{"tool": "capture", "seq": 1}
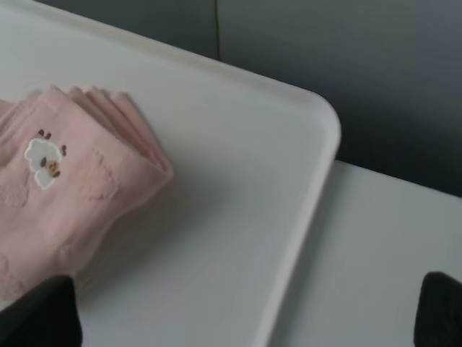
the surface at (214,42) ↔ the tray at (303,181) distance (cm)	15.7
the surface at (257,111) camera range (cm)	36.3
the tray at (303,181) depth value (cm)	35.2
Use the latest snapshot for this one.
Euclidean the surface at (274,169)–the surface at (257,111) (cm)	5.0
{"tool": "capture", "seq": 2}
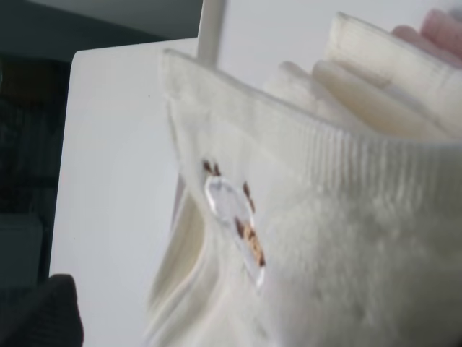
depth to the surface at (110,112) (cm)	45.6
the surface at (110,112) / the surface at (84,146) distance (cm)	8.1
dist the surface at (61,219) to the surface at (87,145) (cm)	13.7
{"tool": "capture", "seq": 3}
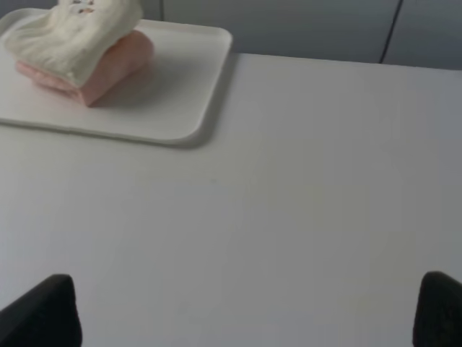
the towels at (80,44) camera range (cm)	54.0
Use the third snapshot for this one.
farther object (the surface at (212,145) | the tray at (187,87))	tray at (187,87)
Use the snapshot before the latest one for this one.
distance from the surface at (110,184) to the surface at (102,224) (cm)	4.9
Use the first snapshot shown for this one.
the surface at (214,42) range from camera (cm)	40.8
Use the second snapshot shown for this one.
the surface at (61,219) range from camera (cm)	59.1
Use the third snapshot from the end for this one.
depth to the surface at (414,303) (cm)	33.5
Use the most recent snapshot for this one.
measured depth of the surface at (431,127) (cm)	55.9
